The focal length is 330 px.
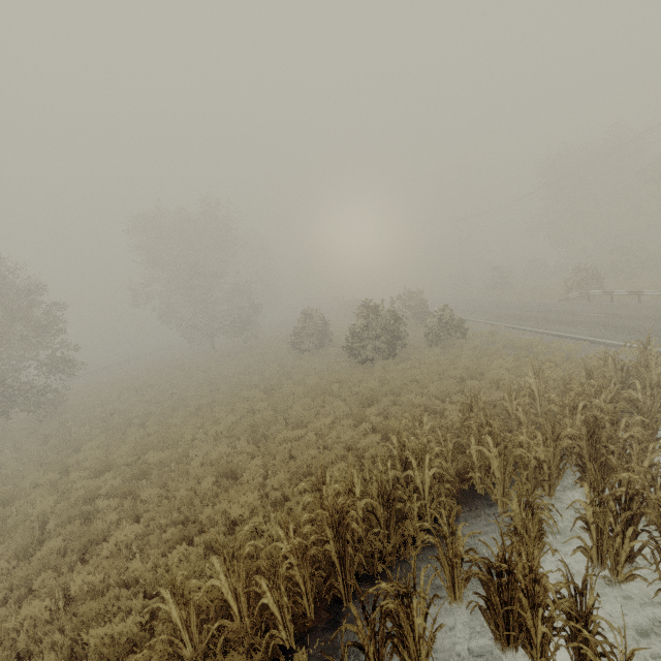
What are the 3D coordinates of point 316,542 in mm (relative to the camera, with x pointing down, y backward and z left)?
(4199, -6539, 276)

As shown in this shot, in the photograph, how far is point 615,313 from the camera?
1878 cm

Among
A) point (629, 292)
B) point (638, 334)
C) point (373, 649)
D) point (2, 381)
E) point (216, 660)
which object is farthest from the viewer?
point (629, 292)

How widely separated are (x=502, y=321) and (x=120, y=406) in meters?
26.1

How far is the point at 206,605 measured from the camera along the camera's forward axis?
5293 millimetres

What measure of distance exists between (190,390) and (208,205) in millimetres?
22872

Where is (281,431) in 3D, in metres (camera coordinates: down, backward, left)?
(3.66, -12.00, 1.78)

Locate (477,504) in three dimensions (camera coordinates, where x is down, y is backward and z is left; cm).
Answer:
(371, -704, -314)

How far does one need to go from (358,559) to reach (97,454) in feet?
40.9

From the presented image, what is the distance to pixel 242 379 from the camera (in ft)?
72.6

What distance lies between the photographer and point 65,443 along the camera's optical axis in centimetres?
1625

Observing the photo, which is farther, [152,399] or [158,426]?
[152,399]

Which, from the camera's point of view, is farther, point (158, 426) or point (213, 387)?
point (213, 387)

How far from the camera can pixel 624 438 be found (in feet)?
21.4

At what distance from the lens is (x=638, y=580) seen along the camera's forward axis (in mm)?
5102

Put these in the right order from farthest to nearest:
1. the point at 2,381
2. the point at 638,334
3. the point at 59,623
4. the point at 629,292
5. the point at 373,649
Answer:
the point at 629,292, the point at 2,381, the point at 638,334, the point at 59,623, the point at 373,649

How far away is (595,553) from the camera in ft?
17.1

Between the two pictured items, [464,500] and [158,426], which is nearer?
[464,500]

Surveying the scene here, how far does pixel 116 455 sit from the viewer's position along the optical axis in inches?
511

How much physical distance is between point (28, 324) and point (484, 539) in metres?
27.1

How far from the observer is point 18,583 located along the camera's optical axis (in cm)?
686

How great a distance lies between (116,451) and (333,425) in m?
9.24
